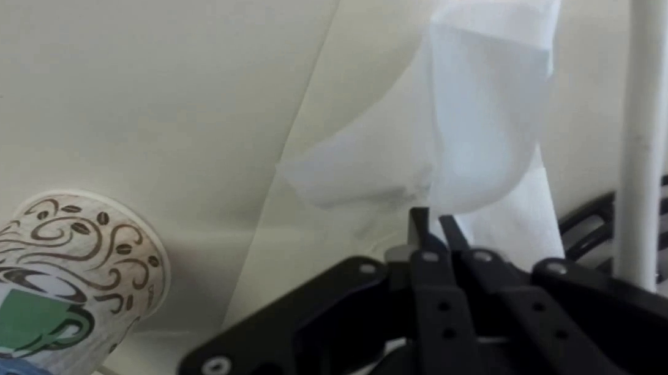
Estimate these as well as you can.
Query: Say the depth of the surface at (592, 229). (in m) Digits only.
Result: 0.212
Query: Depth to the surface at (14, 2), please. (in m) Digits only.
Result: 0.198
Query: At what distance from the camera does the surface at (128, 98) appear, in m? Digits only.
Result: 0.213
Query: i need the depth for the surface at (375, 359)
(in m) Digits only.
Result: 0.120
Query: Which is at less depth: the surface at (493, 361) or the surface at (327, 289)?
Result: surface at (493, 361)
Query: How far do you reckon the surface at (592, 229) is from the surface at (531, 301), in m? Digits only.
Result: 0.140
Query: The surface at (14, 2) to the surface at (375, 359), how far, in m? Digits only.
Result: 0.210
